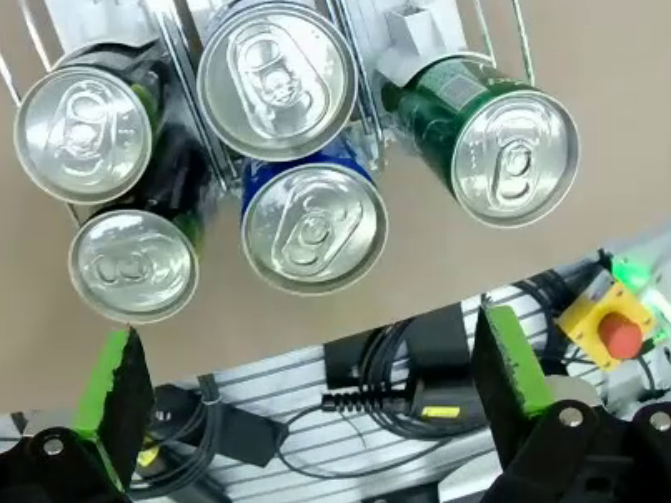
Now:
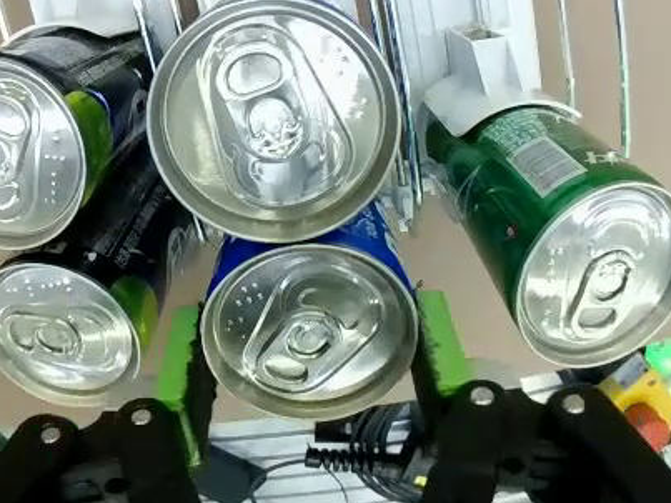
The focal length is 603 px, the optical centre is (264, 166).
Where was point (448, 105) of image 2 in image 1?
[393, 67]
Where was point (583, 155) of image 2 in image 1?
[485, 81]
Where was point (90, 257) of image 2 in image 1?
[153, 202]
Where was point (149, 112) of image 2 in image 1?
[198, 88]
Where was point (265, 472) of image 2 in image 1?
[287, 425]
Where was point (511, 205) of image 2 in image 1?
[442, 122]
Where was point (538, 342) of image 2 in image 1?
[475, 211]
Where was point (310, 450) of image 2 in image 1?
[325, 397]
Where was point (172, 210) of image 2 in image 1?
[197, 172]
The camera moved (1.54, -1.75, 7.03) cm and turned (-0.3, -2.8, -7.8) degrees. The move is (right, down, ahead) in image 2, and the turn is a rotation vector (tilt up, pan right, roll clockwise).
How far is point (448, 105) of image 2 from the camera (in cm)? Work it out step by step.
Match in image 1: (393, 67)
Lens distortion: too large to triangulate
Estimated depth ≈ 21.8 cm
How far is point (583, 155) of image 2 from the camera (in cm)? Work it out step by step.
Match in image 1: (485, 81)
Lens distortion: too large to triangulate
Estimated depth ≈ 14.1 cm
